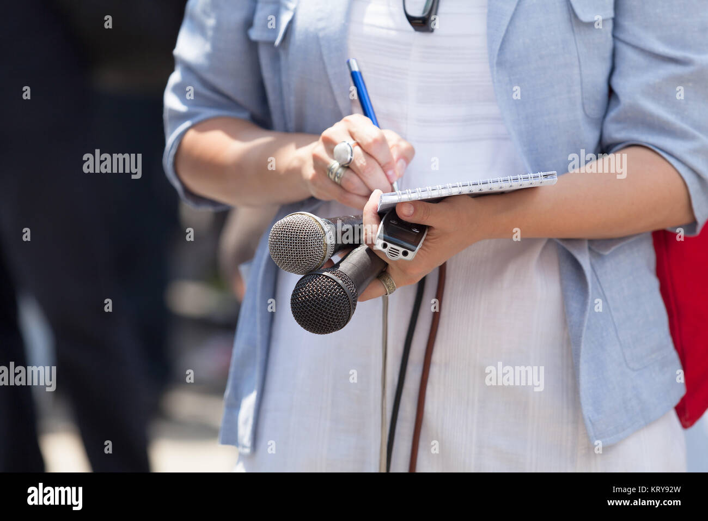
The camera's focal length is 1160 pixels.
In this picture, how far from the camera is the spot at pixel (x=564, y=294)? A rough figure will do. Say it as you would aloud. one hundred six centimetres
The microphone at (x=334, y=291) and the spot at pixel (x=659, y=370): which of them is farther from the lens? the spot at pixel (x=659, y=370)
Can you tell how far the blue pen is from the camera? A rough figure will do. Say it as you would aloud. one hundred five centimetres
